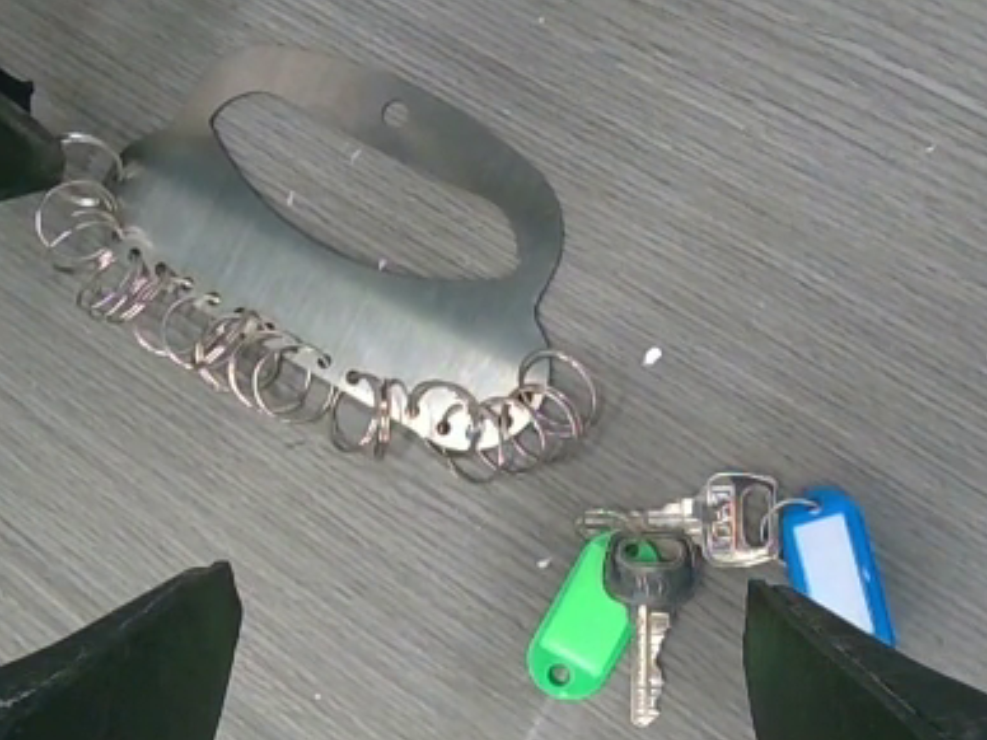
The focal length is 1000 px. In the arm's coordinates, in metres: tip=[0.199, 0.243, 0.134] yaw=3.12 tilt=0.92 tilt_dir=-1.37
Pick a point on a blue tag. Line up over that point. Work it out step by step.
Blue tag: at (835, 573)
Where the gripper would land: (614, 563)
Error right in the picture ≈ 0.055 m
Error up in the picture ≈ -0.001 m
Picture right, in the arm's axes = (cos(yaw), sin(yaw)) = (cos(3.12), sin(3.12)) = (-1.000, 0.022)
Picture up, in the arm's axes = (-sin(yaw), cos(yaw)) = (-0.022, -1.000)
Move = error right * picture right + error up * picture up = 0.055 * (-1.000, 0.022) + (-0.001) * (-0.022, -1.000) = (-0.055, 0.002) m
New position = tip + move = (0.199, 0.243) + (-0.055, 0.002) = (0.144, 0.245) m
Distance to move = sqrt((-0.055)^2 + 0.002^2) = 0.055 m
Already lined up (within 0.02 m)? 0.055 >= 0.02, so no
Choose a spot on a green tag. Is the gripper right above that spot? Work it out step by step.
Green tag: at (581, 639)
Where the gripper would land: (614, 563)
Error right in the picture ≈ -0.009 m
Error up in the picture ≈ -0.020 m
Picture right, in the arm's axes = (cos(yaw), sin(yaw)) = (cos(3.12), sin(3.12)) = (-1.000, 0.022)
Picture up, in the arm's axes = (-sin(yaw), cos(yaw)) = (-0.022, -1.000)
Move = error right * picture right + error up * picture up = -0.009 * (-1.000, 0.022) + (-0.020) * (-0.022, -1.000) = (0.009, 0.020) m
New position = tip + move = (0.199, 0.243) + (0.009, 0.020) = (0.208, 0.263) m
Distance to move = sqrt(0.009^2 + 0.020^2) = 0.022 m
Lined up (within 0.02 m)? 0.022 >= 0.02, so no
